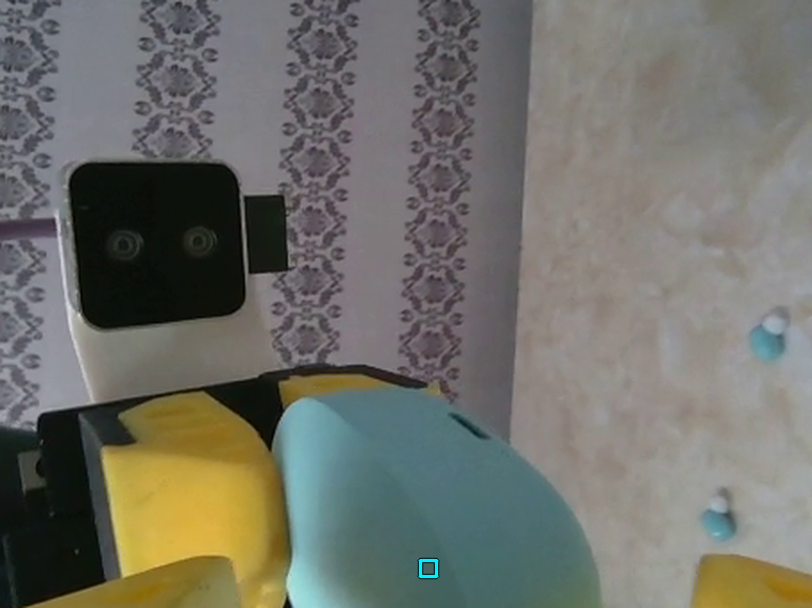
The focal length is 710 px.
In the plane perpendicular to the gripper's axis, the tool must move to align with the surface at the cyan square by zero centimetres to the left and one centimetre up.
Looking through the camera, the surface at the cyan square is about eight centimetres away.
